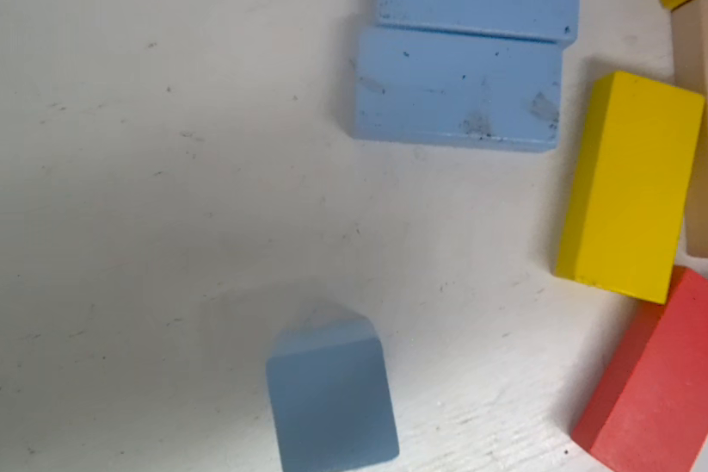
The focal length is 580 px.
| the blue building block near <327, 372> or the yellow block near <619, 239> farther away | The yellow block. |
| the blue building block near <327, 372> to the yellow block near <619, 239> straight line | 0.093 meters. |
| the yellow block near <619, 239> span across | 0.033 meters. |
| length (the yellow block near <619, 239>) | 0.059 meters. |
